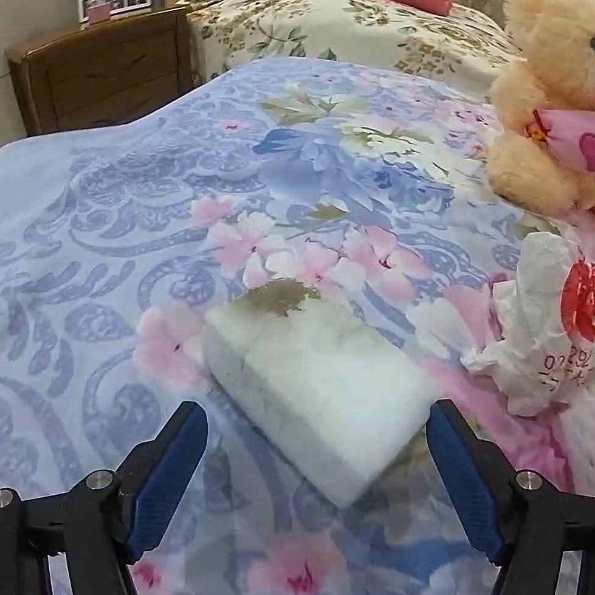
Prompt: Moving the center of a region of interest from the foam block at column 326, row 384 over to the teddy bear, is the horizontal move to the right or left?
Response: Right

Prompt: To tow the foam block at column 326, row 384 over to the teddy bear, which way should the robot drag it, left or right?
Response: Right

Prompt: Scanning the photo from top to bottom, which of the teddy bear or the foam block at column 326, row 384 would you reach last?
Response: The foam block

Prompt: With only the camera's flash lighting them and equally reflective surfaces, which should I tell someone will look brighter, the teddy bear or the foam block at column 326, row 384?
Response: The foam block

Prompt: If depth is the z coordinate along the optical axis, pointing away from the lens, is the depth of the foam block at column 326, row 384 higher than that of the teddy bear?
Response: No

